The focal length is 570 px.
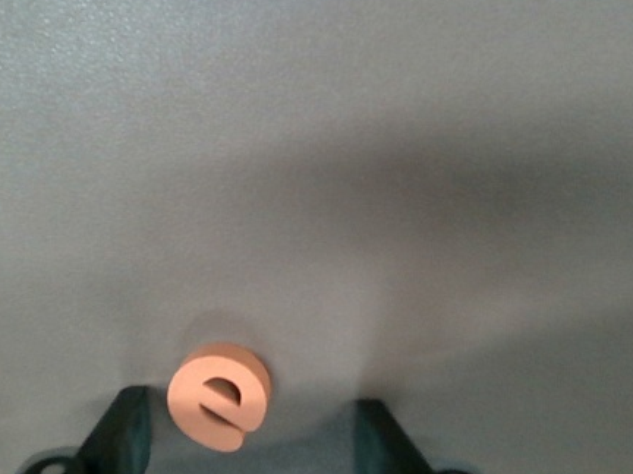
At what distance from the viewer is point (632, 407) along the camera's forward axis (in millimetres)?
148

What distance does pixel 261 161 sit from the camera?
0.447ft

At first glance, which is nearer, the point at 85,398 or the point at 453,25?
the point at 453,25

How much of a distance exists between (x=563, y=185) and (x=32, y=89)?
0.129 m

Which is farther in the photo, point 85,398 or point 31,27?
point 85,398

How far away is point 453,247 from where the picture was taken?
140 mm

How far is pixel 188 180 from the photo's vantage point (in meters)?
0.138

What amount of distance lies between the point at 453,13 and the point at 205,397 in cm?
10.9

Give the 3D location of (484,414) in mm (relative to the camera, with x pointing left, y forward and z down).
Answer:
(-43, 150, 46)

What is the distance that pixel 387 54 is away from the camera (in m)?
0.129

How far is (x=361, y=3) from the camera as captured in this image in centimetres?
12.7

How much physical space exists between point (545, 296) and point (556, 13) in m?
0.066

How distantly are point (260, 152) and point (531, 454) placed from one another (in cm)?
10.6

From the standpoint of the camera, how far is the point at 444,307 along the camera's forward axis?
0.471ft

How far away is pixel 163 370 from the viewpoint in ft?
0.495

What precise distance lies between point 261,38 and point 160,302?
0.071m

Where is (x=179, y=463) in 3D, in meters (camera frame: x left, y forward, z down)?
(0.038, 0.158, 0.063)

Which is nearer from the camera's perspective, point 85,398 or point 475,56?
point 475,56

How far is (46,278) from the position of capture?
14.6cm

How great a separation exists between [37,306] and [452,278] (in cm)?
10.8

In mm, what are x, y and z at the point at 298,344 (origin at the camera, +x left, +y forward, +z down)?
(5, 148, 28)
